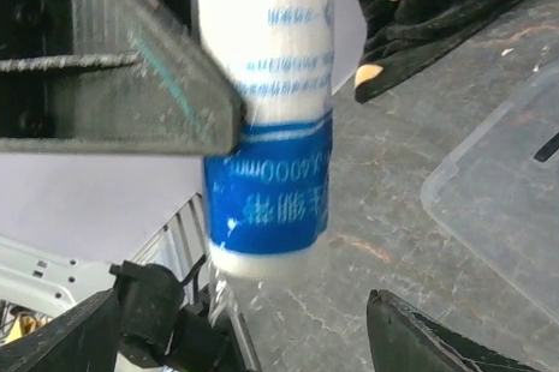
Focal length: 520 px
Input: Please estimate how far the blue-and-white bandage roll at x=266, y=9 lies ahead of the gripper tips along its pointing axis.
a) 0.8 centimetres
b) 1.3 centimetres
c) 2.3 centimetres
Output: c
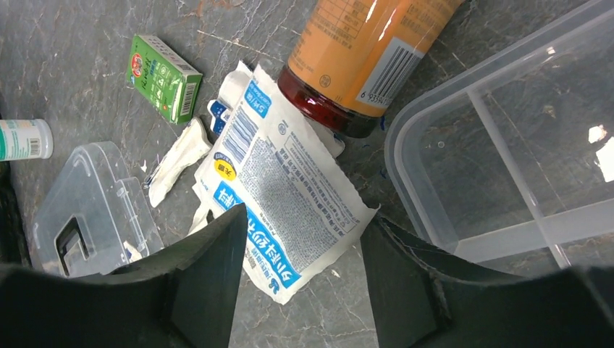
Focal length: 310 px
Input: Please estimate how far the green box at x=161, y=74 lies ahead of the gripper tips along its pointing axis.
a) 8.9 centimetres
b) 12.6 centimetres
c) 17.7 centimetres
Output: a
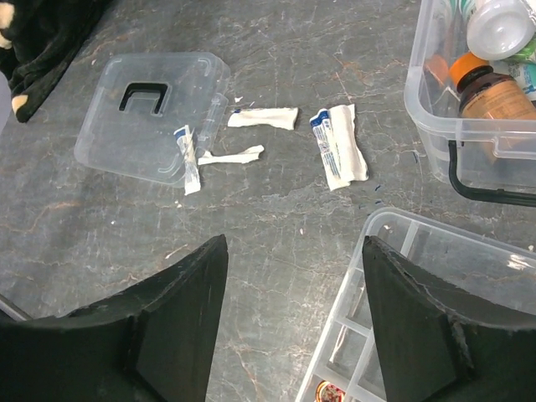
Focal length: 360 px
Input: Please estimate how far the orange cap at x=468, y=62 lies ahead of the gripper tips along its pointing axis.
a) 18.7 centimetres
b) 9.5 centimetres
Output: a
